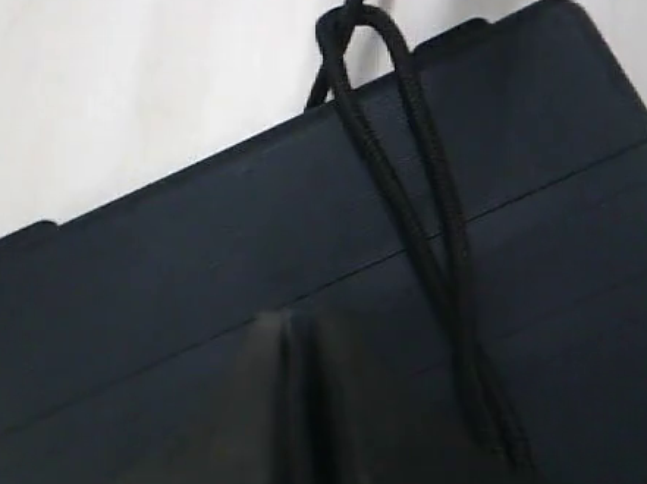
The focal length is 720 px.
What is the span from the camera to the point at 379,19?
0.249 meters

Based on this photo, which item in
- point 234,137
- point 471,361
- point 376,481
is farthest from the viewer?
point 234,137

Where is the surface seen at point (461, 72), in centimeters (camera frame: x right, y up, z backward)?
(4.7, 5.8, -24.7)

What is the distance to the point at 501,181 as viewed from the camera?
24.1 cm

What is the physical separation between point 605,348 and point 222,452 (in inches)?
7.28

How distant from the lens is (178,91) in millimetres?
309

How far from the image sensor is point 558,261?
236 mm

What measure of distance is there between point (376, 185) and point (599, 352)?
8.7 centimetres

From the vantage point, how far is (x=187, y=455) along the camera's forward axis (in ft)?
0.245

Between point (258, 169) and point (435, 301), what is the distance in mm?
75

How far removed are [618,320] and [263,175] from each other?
0.124m

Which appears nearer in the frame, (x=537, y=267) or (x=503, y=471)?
(x=503, y=471)

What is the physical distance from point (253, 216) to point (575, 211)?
107 millimetres

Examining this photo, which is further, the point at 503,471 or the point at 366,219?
the point at 366,219

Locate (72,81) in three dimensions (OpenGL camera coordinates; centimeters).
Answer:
(-11.1, 7.1, -31.3)

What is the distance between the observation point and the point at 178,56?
0.311 meters

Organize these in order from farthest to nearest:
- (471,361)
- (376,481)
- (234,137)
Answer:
(234,137) > (471,361) > (376,481)

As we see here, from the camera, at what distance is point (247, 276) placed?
0.245 m

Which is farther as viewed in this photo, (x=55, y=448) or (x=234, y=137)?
(x=234, y=137)

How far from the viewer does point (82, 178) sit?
11.99 inches

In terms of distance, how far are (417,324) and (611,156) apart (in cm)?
8.4

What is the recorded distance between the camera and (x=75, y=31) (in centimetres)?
31.7

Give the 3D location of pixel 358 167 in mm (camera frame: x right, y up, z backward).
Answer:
(12, 26, -247)
